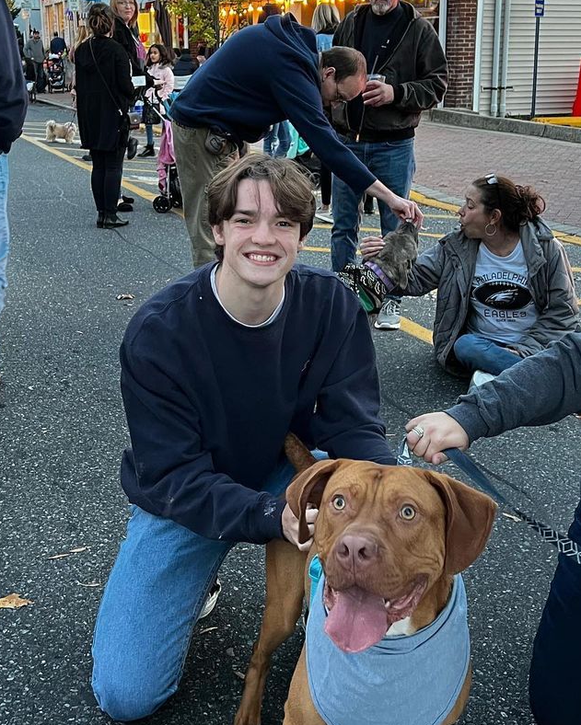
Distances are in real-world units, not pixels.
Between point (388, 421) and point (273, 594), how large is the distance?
6.67ft

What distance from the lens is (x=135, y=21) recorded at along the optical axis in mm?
9438

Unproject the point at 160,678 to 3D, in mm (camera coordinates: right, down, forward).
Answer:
(-328, 795, 2317)

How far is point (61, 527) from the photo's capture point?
10.8ft

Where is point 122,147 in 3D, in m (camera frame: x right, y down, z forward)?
(-1.53, -1.95, 8.19)

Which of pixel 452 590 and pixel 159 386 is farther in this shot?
pixel 159 386

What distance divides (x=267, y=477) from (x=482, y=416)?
78cm

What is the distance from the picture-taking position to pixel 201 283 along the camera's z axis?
8.21ft

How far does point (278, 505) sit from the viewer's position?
2189 mm

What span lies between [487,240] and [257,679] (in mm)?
2820

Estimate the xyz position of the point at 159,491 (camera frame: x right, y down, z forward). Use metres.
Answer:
(-0.34, 0.34, 2.38)

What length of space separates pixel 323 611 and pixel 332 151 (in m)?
2.89

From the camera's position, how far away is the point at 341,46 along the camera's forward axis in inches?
222

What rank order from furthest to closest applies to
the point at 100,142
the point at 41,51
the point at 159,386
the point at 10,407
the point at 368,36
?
the point at 41,51 → the point at 100,142 → the point at 368,36 → the point at 10,407 → the point at 159,386

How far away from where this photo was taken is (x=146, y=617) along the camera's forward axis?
2.39 m

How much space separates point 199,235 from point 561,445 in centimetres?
219

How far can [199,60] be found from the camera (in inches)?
701

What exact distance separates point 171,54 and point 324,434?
9.78m

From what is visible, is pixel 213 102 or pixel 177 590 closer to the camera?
pixel 177 590

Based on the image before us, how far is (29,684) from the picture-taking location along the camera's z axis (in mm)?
2481

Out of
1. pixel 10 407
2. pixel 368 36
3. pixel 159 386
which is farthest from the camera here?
pixel 368 36

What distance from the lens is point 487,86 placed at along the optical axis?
18.1 m

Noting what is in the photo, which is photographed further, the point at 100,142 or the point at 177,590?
the point at 100,142
